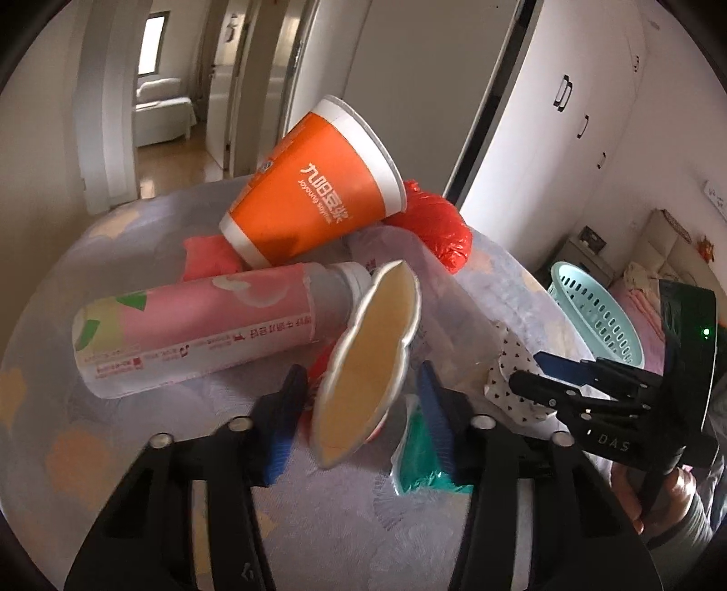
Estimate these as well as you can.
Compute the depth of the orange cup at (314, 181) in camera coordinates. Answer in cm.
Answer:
About 16.5 centimeters.
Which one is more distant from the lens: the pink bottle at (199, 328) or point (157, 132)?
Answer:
Point (157, 132) is further away.
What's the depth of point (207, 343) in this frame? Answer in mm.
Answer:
About 114 millimeters.
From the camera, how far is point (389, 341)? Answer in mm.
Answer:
103 millimeters from the camera.
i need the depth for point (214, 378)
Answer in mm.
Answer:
Somewhere near 136 millimeters.
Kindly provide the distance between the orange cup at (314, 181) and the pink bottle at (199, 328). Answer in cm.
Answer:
That's roughly 11.2 centimeters.
